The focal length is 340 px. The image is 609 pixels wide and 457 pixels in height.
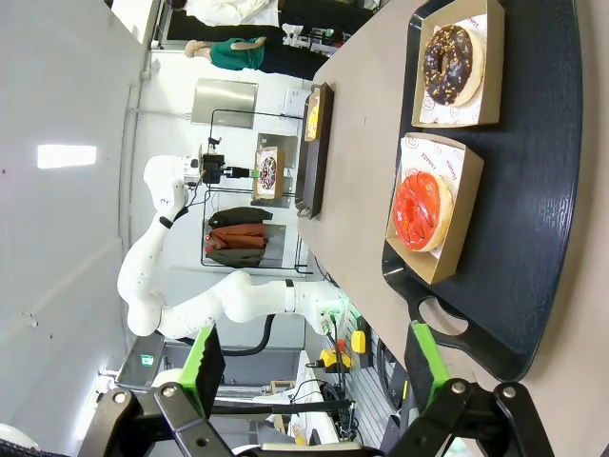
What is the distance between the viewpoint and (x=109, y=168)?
327.2 centimetres

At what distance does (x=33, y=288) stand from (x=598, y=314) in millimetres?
2908

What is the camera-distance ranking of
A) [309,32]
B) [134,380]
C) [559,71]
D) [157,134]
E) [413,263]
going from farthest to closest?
[157,134] → [134,380] → [309,32] → [413,263] → [559,71]

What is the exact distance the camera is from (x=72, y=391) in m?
2.477

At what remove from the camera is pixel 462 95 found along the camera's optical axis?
0.977 feet

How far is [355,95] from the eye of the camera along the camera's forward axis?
2.329 feet

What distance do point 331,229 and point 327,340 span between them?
18.30 inches

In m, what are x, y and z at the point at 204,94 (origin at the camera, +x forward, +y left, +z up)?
(3.911, 1.258, 1.762)

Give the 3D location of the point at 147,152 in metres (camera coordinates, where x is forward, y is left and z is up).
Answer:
(3.917, 1.967, 1.048)

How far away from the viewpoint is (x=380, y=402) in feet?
2.580

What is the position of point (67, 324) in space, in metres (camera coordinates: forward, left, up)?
(2.506, 2.140, -0.785)

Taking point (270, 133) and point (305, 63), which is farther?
point (270, 133)

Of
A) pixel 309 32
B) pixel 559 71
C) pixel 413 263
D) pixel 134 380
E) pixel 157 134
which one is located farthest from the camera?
pixel 157 134

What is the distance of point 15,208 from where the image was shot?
5.683 feet

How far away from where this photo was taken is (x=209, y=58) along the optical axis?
2.539m

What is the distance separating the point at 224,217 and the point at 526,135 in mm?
4108

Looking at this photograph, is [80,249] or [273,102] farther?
[273,102]

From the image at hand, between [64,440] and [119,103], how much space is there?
3.478 m

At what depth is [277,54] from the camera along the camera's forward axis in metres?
2.606

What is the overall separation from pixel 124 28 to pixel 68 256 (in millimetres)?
2414

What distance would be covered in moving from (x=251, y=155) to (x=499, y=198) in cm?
414.2

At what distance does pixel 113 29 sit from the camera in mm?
2628

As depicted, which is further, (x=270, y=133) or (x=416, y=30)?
(x=270, y=133)
